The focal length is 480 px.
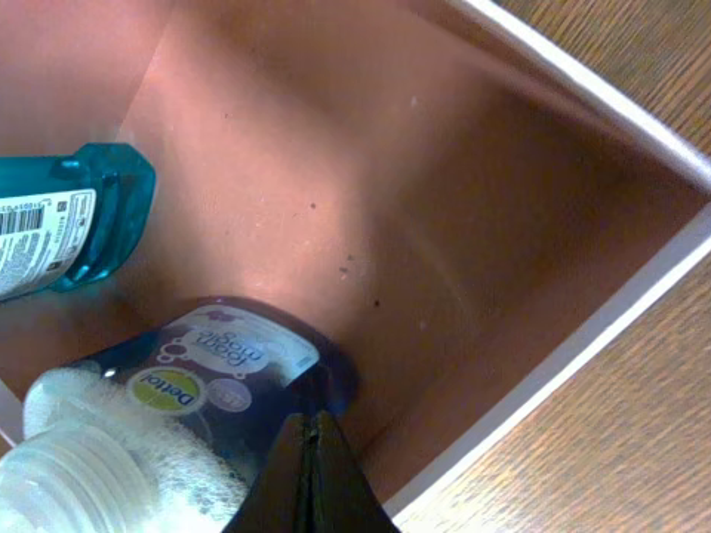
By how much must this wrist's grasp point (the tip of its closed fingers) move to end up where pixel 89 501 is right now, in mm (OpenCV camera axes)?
(-55, 22, 14)

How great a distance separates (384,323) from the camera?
20.4 centimetres

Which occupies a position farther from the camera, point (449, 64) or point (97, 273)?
point (97, 273)

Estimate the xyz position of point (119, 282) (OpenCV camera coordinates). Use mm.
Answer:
(-126, 8, 247)

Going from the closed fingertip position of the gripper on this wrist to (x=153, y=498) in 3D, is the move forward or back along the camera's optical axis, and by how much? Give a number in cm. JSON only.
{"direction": "forward", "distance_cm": 2.4}

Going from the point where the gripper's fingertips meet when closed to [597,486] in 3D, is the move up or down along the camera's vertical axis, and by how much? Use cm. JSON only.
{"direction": "down", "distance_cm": 5.0}

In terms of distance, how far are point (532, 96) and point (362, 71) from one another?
0.062 metres

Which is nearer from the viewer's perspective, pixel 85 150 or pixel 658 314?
pixel 658 314

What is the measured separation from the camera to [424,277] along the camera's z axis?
194 millimetres

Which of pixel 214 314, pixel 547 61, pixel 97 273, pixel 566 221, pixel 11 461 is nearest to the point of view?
pixel 547 61

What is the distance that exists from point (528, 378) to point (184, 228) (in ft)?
0.584

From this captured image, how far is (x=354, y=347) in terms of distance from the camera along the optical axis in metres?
0.211

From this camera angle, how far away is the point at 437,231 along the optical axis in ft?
0.618

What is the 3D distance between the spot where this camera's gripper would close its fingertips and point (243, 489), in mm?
48

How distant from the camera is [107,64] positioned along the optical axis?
0.195 metres

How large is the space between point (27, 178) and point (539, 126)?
18.3 cm

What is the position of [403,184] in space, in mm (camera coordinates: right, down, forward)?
(18, -32, 189)

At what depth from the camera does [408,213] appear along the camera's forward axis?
0.190 m

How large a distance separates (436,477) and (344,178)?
0.400 ft

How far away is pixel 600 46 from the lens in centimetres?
16.1

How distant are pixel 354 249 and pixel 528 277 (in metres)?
0.067

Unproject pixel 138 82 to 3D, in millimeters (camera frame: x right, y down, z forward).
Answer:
(-101, -86, 216)

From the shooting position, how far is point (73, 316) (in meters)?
0.218

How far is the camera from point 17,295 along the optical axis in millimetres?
196

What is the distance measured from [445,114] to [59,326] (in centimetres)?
19.0

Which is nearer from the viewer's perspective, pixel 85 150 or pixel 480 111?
pixel 480 111

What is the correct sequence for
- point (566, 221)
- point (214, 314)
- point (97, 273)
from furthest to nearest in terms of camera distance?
point (97, 273) > point (214, 314) > point (566, 221)
